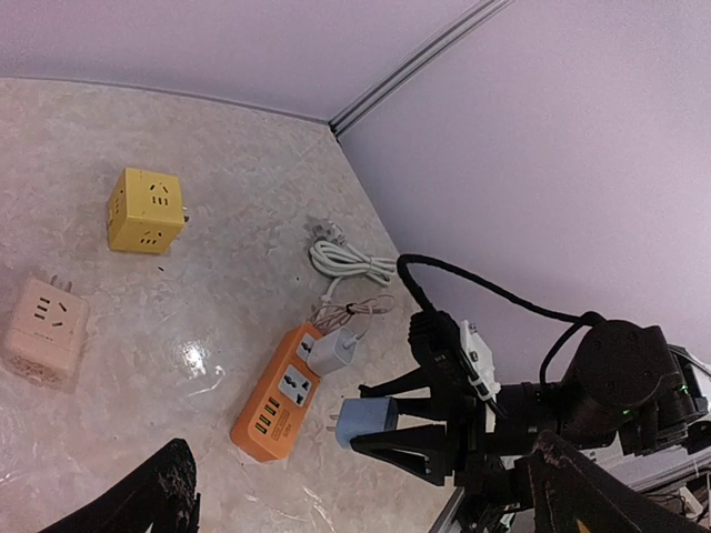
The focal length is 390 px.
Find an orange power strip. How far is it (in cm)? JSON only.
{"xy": [268, 426], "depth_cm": 33.3}
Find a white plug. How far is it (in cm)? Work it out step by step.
Location: (331, 354)
Edge pixels: (309, 366), (358, 338)
Size in pixels = sqrt((358 - 309)**2 + (366 - 338)**2) = 56 px
True size ~ 6.0 cm
Distance = focal length * true size / size in pixels = 390 * 6.0 / 56 = 41.8 cm
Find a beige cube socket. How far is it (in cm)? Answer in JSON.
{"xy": [46, 335], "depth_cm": 20.1}
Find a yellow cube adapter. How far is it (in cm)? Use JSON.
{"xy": [147, 217], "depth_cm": 30.7}
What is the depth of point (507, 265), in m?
0.72
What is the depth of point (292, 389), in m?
0.38
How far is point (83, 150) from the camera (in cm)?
33.9
